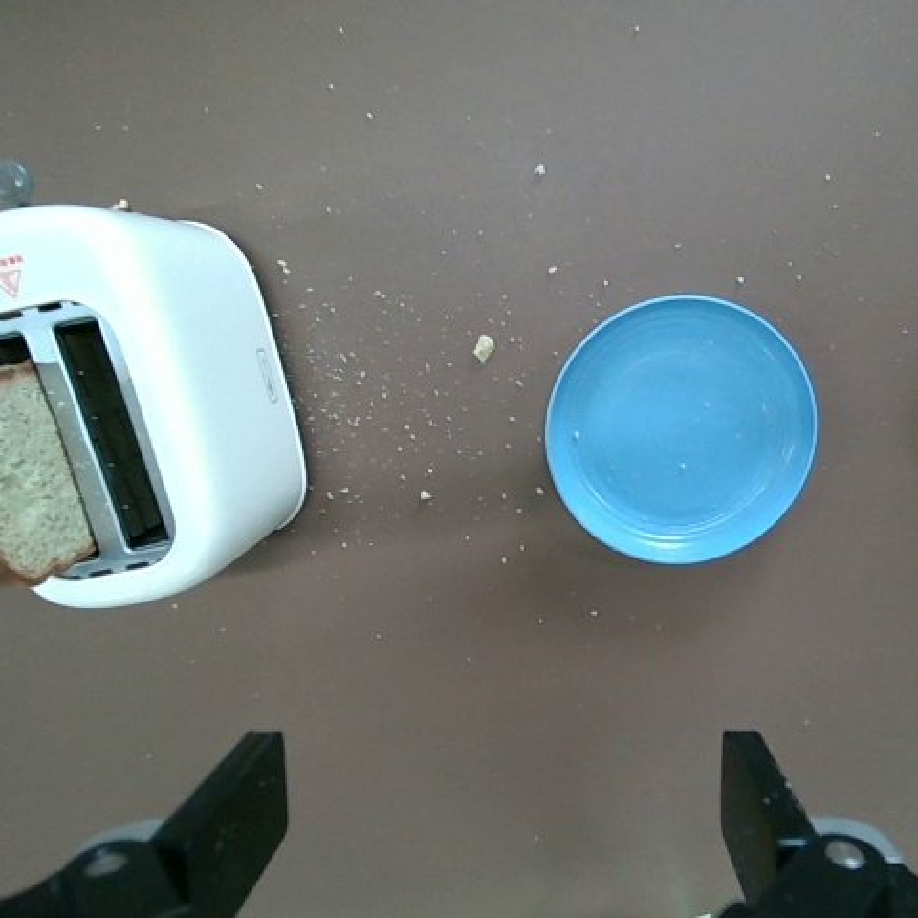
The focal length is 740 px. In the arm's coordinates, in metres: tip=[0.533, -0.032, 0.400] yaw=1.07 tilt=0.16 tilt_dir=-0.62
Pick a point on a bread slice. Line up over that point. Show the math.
Bread slice: pixel (8, 507)
Spot straight below the gripper: (547, 423)
Gap right in the picture ~ -0.261 m
Gap up in the picture ~ -0.002 m
Picture right, in the arm's axes = (cos(yaw), sin(yaw)) = (cos(1.07), sin(1.07)) = (0.480, 0.877)
Picture up, in the arm's axes = (-sin(yaw), cos(yaw)) = (-0.877, 0.480)
Move = gap right * picture right + gap up * picture up = -0.261 * (0.480, 0.877) + (-0.002) * (-0.877, 0.480) = (-0.124, -0.230) m
Target = tip + move = (0.533, -0.032) + (-0.124, -0.230) = (0.409, -0.262) m
Length of the move = sqrt((-0.124)**2 + (-0.230)**2) = 0.261 m
Lined up already (within 0.02 m)? 0.261 >= 0.02, so no
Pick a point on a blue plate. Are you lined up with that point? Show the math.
Blue plate: pixel (681, 410)
Spot straight below the gripper: (547, 423)
Gap right in the picture ~ 0.100 m
Gap up in the picture ~ 0.005 m
Picture right, in the arm's axes = (cos(yaw), sin(yaw)) = (cos(1.07), sin(1.07)) = (0.480, 0.877)
Picture up, in the arm's axes = (-sin(yaw), cos(yaw)) = (-0.877, 0.480)
Move = gap right * picture right + gap up * picture up = 0.100 * (0.480, 0.877) + 0.005 * (-0.877, 0.480) = (0.044, 0.090) m
Target = tip + move = (0.533, -0.032) + (0.044, 0.090) = (0.577, 0.058) m
Length of the move = sqrt(0.044**2 + 0.090**2) = 0.100 m
Lined up (within 0.02 m)? 0.100 >= 0.02, so no
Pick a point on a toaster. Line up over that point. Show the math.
Toaster: pixel (136, 314)
Spot straight below the gripper: (547, 423)
Gap right in the picture ~ -0.212 m
Gap up in the picture ~ 0.088 m
Picture right, in the arm's axes = (cos(yaw), sin(yaw)) = (cos(1.07), sin(1.07)) = (0.480, 0.877)
Picture up, in the arm's axes = (-sin(yaw), cos(yaw)) = (-0.877, 0.480)
Move = gap right * picture right + gap up * picture up = -0.212 * (0.480, 0.877) + 0.088 * (-0.877, 0.480) = (-0.179, -0.144) m
Target = tip + move = (0.533, -0.032) + (-0.179, -0.144) = (0.354, -0.176) m
Length of the move = sqrt((-0.179)**2 + (-0.144)**2) = 0.230 m
Lined up already (within 0.02 m)? 0.230 >= 0.02, so no
